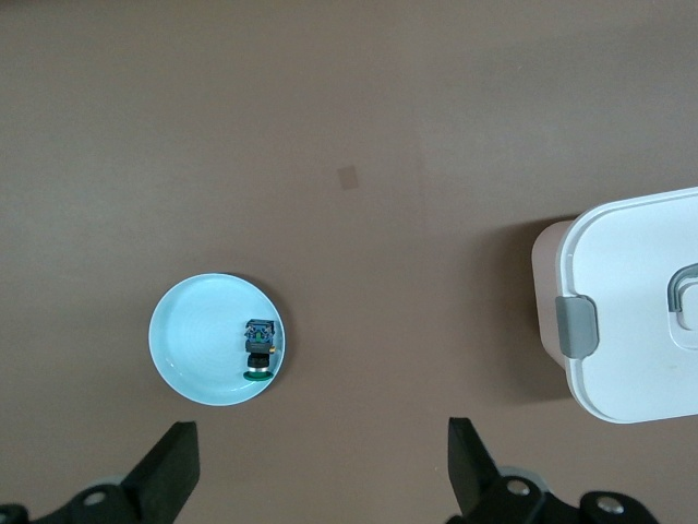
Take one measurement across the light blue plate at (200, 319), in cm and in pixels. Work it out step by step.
True size: about 18.1 cm
Edge pixels: (217, 274), (217, 405)
Size in pixels = 405 - 274 = 131 px
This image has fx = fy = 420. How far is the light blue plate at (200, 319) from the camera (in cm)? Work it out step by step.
Distance = focal length * true size / size in pixels = 420 * 18.1 / 131 = 58.0 cm
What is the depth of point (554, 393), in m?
0.595
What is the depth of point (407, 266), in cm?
57.4
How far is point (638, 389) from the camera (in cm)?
43.3
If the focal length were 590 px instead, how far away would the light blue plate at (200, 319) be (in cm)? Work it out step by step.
Distance = focal length * true size / size in pixels = 590 * 18.1 / 131 = 81.5 cm
